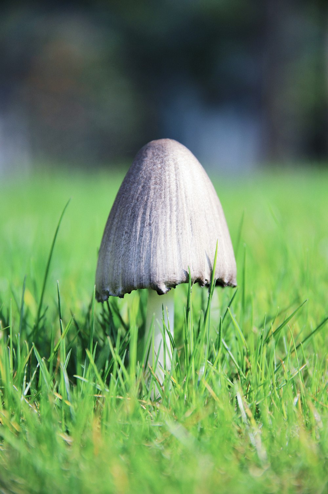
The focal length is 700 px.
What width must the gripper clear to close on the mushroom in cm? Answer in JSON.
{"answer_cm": 4.6}
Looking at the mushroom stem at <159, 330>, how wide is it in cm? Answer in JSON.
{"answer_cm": 1.1}
